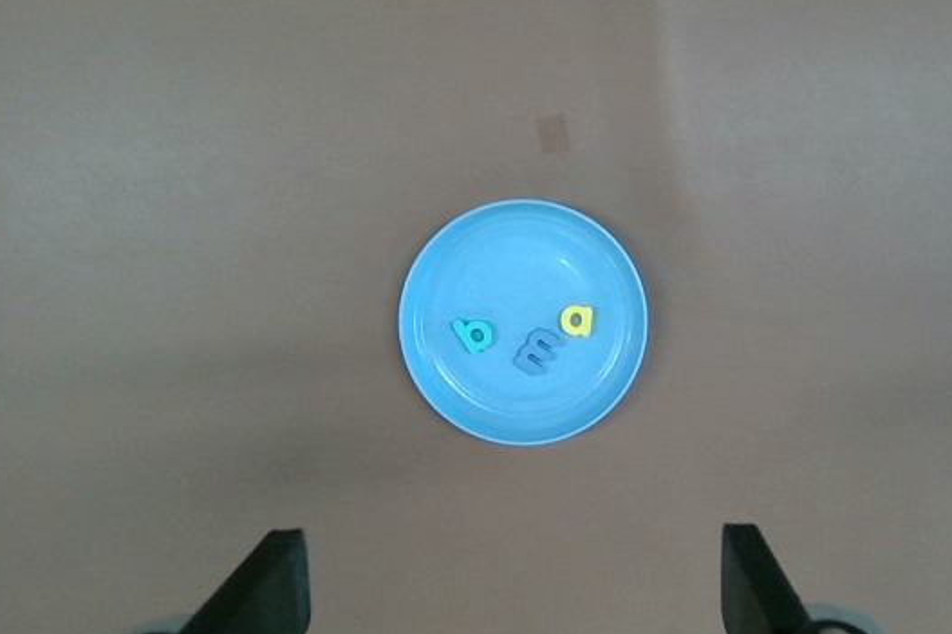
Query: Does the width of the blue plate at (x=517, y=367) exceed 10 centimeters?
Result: Yes.
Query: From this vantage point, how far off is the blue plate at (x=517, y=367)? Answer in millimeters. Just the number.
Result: 580
